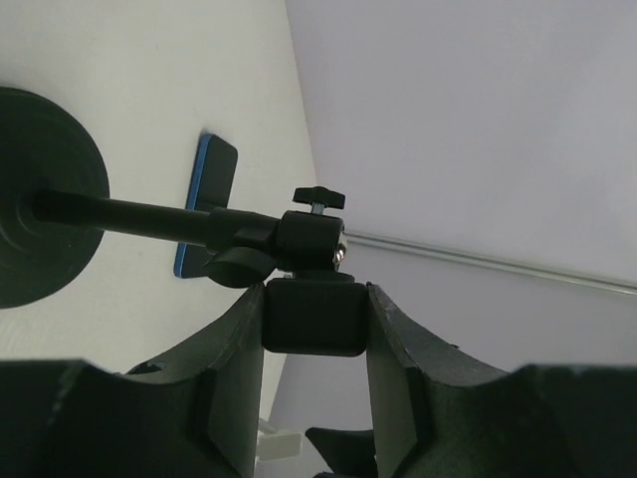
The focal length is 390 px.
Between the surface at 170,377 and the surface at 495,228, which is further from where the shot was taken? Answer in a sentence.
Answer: The surface at 495,228 is the farther one.
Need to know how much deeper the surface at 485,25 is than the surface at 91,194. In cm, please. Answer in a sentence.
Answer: It's 24.7 cm deeper.
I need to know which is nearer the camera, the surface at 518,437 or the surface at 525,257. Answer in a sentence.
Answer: The closer one is the surface at 518,437.
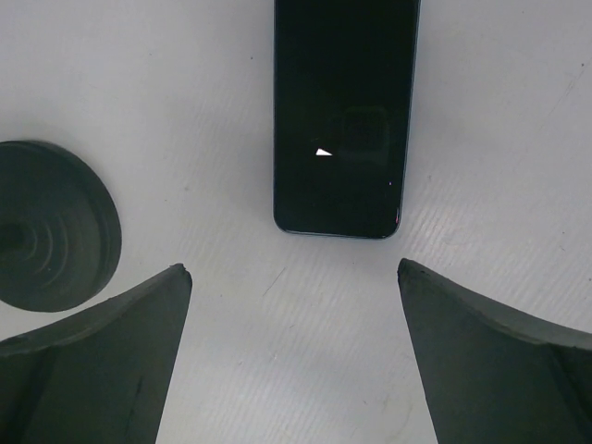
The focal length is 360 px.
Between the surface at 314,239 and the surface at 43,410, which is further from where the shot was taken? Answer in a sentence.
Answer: The surface at 314,239 is the farther one.
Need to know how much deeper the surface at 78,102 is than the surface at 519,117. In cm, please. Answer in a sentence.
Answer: It's 3.0 cm deeper.
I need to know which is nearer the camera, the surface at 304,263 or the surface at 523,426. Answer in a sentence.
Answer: The closer one is the surface at 523,426.
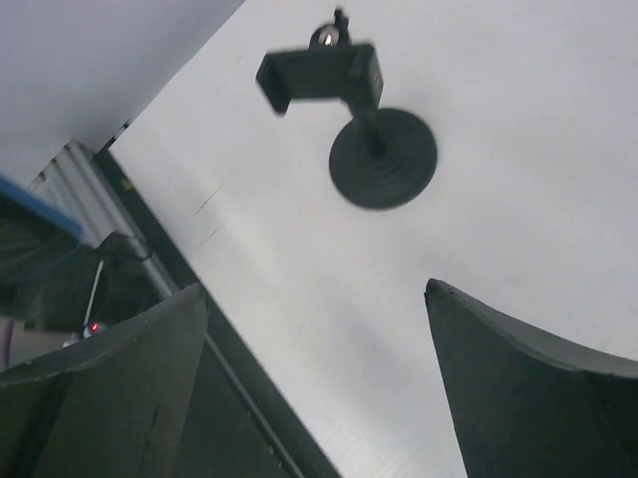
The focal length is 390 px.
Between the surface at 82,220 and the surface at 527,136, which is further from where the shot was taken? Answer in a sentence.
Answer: The surface at 82,220 is the farther one.
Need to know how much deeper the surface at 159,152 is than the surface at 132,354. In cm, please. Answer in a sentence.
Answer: It's 43.4 cm deeper.
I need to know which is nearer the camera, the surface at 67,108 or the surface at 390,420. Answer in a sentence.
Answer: The closer one is the surface at 390,420.
